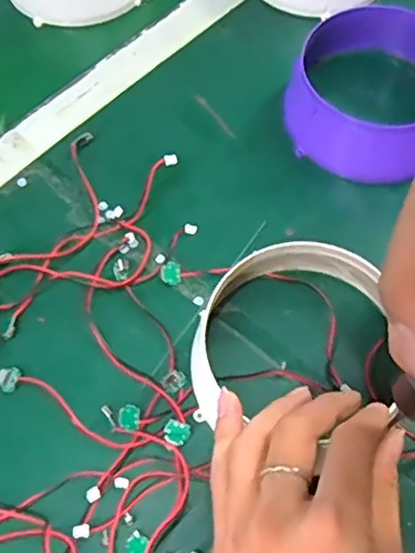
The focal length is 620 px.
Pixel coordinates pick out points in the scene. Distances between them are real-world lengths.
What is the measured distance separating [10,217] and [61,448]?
159 millimetres

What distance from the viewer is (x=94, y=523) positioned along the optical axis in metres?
0.333

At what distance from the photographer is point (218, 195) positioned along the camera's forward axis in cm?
42.8

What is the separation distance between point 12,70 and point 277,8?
48.2 cm

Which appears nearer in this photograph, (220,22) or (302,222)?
(302,222)

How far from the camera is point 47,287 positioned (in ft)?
1.310

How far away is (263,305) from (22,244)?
162 mm

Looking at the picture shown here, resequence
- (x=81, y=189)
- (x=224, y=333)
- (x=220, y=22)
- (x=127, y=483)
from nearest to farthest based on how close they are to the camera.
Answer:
1. (x=127, y=483)
2. (x=224, y=333)
3. (x=81, y=189)
4. (x=220, y=22)

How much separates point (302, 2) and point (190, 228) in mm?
229

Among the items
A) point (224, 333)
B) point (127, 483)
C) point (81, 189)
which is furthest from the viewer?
point (81, 189)

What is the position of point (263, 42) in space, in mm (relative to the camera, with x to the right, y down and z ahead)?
(46, -189, 499)

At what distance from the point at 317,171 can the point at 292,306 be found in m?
0.106

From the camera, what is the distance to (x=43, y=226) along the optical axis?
1.385 feet

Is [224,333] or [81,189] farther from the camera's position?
[81,189]

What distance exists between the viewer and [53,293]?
399 mm

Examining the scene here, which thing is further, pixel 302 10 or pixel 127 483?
pixel 302 10

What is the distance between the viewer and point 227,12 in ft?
1.670

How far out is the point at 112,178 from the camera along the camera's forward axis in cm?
43.8

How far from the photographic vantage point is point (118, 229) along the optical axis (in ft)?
1.373

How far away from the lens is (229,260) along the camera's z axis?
40.9cm

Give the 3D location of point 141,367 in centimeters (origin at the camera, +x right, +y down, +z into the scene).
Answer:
(-3.9, 5.4, 37.3)

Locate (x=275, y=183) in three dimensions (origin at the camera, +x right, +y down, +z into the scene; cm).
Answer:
(4.7, -6.5, 43.1)

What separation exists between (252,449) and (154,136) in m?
0.253
